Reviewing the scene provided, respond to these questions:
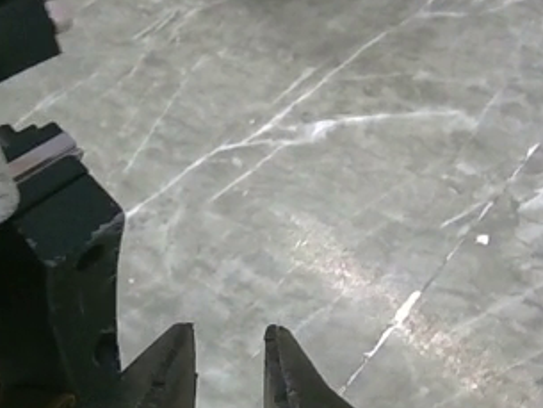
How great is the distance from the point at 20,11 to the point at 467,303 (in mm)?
305

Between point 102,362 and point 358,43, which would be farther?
point 358,43

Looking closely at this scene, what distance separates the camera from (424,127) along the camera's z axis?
40.7 centimetres

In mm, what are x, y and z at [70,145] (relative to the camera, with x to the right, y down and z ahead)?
(-43, -12, 148)

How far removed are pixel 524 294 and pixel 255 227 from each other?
15.5cm

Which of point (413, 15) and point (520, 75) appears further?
point (413, 15)

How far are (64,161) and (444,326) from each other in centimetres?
25.5

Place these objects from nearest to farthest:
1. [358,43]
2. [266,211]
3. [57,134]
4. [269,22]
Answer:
[57,134] → [266,211] → [358,43] → [269,22]

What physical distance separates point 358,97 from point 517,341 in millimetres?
174

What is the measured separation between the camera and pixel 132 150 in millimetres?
478

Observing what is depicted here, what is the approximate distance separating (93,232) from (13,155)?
2.4 cm

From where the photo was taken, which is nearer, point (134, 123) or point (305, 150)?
point (305, 150)

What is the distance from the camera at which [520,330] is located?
1.113 feet

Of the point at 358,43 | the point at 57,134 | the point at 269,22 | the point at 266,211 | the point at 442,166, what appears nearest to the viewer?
the point at 57,134

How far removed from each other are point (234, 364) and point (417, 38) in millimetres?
224

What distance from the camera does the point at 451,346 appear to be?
1.140 ft

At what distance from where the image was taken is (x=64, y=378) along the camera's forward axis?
15.5 centimetres

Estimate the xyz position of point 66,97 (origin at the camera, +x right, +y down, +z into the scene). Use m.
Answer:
(-0.153, -0.079, 0.523)

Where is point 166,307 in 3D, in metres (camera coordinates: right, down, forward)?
(-0.063, 0.062, 0.414)

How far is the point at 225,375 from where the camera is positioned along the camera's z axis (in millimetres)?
382

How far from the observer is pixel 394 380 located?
0.349 metres

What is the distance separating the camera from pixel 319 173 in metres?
0.418

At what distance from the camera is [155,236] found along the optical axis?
1.443 ft
